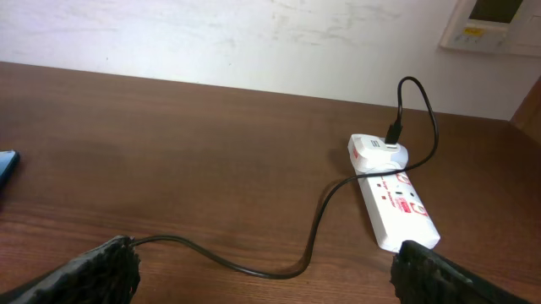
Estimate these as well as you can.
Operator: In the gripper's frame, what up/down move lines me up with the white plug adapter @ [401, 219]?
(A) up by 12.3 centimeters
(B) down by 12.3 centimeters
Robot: B
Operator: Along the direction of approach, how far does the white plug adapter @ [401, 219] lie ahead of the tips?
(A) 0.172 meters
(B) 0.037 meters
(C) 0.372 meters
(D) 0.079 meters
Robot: A
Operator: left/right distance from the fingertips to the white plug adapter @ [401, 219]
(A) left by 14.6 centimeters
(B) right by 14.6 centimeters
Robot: B
